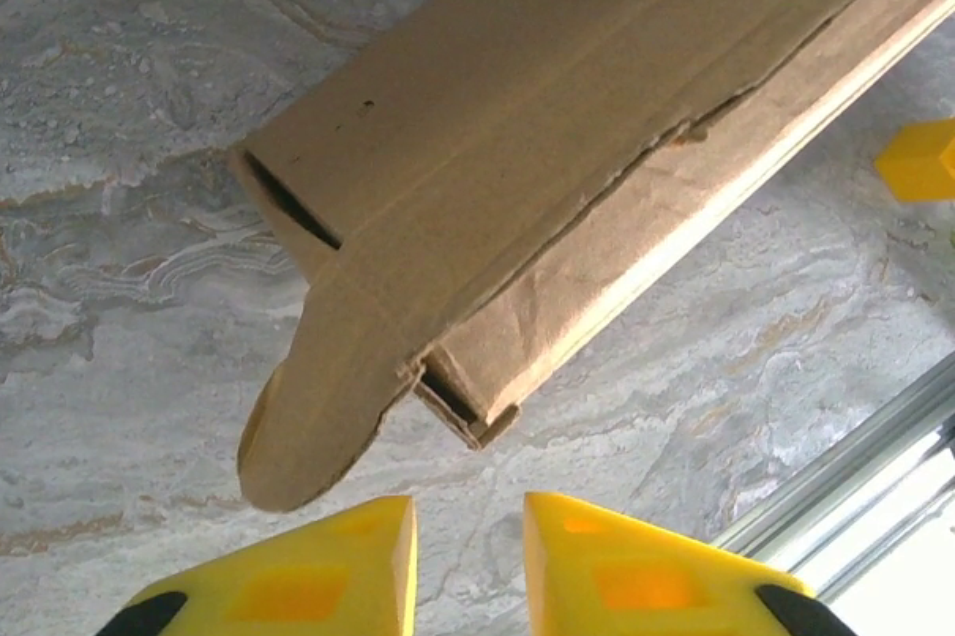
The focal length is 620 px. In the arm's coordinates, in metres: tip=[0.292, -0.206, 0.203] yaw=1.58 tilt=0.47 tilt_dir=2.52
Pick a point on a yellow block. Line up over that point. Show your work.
Yellow block: at (914, 163)
Spot straight below the gripper: (343, 346)
Offset right in the picture ≈ 0.307 m
Offset up in the picture ≈ 0.088 m
Picture right, in the arm's axes = (cos(yaw), sin(yaw)) = (cos(1.58), sin(1.58)) = (-0.009, 1.000)
Picture up, in the arm's axes = (-sin(yaw), cos(yaw)) = (-1.000, -0.009)
Move = offset right · picture right + offset up · picture up = 0.307 · (-0.009, 1.000) + 0.088 · (-1.000, -0.009) = (-0.091, 0.306) m
New position = tip + move = (0.292, -0.206) + (-0.091, 0.306) = (0.201, 0.100) m
Length of the move = √((-0.091)² + 0.306²) = 0.319 m
Lined up before the move (within 0.02 m)? 0.319 ≥ 0.02, so no
